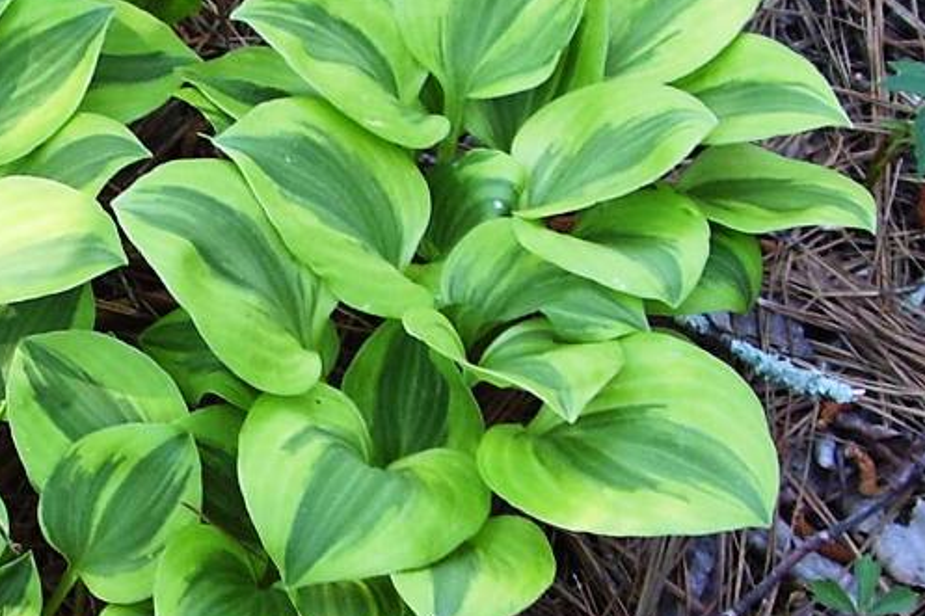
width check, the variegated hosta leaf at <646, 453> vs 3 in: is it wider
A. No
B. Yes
A
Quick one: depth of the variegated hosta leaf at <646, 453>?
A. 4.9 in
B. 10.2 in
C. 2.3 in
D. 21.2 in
D
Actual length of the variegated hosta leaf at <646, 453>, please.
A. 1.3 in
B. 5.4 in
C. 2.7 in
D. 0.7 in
C
